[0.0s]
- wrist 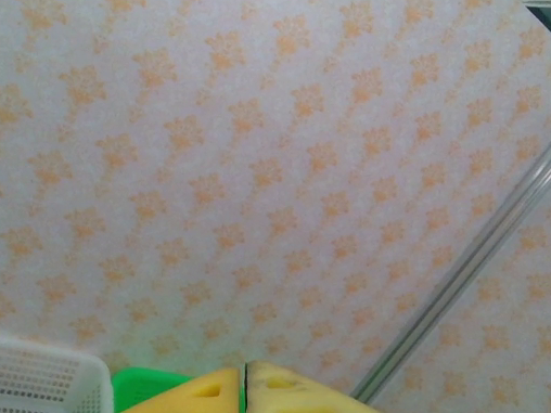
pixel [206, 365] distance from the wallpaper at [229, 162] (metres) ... 0.419
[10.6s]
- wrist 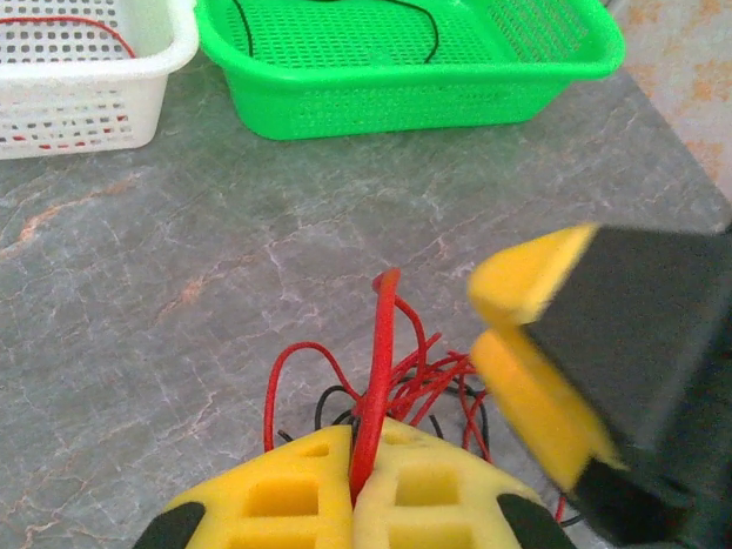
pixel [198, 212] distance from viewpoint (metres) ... 0.337
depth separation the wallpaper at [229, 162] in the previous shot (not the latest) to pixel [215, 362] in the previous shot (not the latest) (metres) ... 0.171
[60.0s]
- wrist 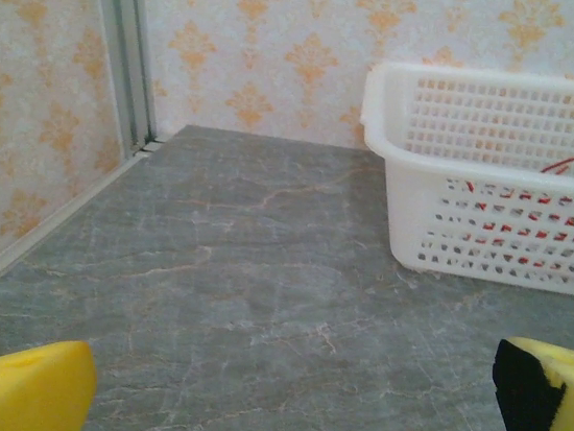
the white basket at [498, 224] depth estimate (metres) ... 0.250
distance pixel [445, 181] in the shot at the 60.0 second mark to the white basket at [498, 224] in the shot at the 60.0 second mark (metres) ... 0.050
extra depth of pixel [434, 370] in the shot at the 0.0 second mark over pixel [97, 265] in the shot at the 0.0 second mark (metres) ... 0.233
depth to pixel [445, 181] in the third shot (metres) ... 0.232
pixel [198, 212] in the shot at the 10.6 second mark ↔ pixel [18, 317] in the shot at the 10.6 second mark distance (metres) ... 0.129
